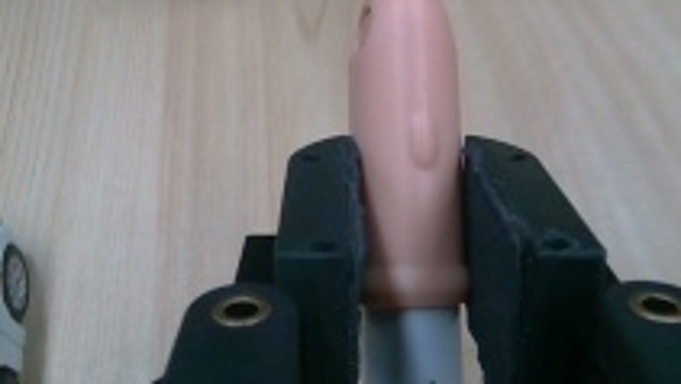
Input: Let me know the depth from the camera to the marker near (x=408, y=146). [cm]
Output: Approximately 9.7 centimetres
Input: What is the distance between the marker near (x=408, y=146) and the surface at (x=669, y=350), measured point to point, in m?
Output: Approximately 0.044 metres
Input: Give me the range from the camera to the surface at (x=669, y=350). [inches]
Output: Approximately 2.5 inches
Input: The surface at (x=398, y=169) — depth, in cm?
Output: Approximately 9.6 centimetres
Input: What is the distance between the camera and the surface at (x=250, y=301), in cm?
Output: Approximately 7.1 centimetres
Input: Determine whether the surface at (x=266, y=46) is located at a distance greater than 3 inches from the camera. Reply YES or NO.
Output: YES
